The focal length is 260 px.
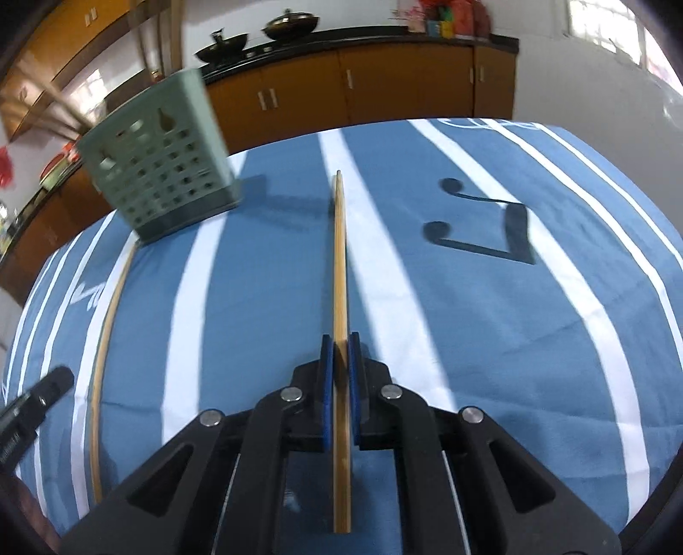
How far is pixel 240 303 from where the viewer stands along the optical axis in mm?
158

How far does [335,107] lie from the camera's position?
1128 mm

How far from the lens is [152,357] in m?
0.14

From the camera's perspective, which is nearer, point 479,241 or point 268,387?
point 268,387

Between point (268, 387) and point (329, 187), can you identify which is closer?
point (268, 387)

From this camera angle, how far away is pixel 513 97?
3.735 ft

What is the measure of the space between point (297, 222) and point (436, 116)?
149.6 centimetres

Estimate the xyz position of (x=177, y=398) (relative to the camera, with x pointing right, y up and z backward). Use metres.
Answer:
(-0.096, -0.070, -0.121)

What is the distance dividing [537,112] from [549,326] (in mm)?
1767

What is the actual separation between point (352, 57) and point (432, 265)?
1.30 meters

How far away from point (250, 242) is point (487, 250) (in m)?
0.17

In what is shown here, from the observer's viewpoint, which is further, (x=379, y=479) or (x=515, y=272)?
(x=515, y=272)

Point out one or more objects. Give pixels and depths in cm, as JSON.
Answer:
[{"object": "bamboo chopstick", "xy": [339, 273], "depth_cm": 15.4}, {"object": "green perforated holder", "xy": [159, 157], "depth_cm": 16.9}, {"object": "blue striped tablecloth", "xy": [533, 341], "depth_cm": 11.2}]

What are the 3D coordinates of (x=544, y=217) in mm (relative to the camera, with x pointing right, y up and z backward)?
(174, 51, -168)

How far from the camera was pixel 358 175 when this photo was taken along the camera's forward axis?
9.20 inches

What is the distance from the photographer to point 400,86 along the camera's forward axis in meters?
1.08

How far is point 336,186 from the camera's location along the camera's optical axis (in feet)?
0.72

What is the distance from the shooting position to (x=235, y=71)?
0.86 meters
